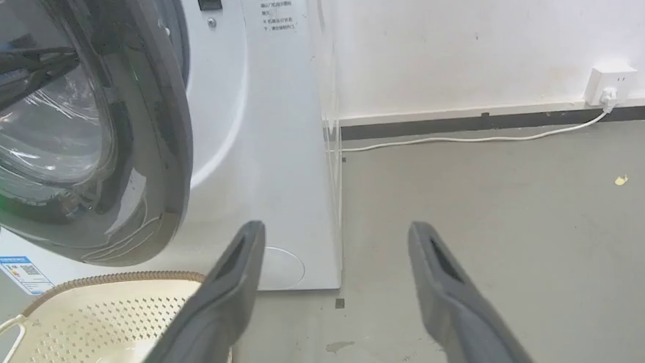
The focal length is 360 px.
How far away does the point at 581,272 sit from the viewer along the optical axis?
0.617m

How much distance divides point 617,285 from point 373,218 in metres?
0.456

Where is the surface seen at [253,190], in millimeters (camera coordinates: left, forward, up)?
(92, 483, -13)

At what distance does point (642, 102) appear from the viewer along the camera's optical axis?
3.076 ft

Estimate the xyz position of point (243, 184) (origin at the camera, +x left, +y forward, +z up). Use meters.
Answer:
(0.105, 0.479, -0.005)

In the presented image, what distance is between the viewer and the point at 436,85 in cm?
95.4

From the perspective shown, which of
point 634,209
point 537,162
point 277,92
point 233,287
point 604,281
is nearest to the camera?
point 233,287

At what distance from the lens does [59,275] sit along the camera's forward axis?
0.622 m

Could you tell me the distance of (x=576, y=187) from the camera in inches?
31.13

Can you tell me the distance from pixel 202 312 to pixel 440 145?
98.2 cm

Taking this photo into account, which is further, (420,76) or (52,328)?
(420,76)

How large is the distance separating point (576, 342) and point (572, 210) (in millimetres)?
320

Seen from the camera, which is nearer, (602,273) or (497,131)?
(602,273)

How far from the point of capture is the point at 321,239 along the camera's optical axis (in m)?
0.536

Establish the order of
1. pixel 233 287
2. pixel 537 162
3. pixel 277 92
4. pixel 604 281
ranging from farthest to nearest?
pixel 537 162 → pixel 604 281 → pixel 277 92 → pixel 233 287

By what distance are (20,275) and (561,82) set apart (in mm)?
1281

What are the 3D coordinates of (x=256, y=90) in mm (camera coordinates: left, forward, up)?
(71, 399, 97)

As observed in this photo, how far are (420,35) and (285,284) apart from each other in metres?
0.663

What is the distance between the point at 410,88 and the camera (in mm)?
965

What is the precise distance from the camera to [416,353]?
538mm

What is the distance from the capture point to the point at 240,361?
1.826 feet

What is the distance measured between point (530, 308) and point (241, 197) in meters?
0.502

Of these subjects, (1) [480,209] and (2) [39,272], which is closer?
(2) [39,272]
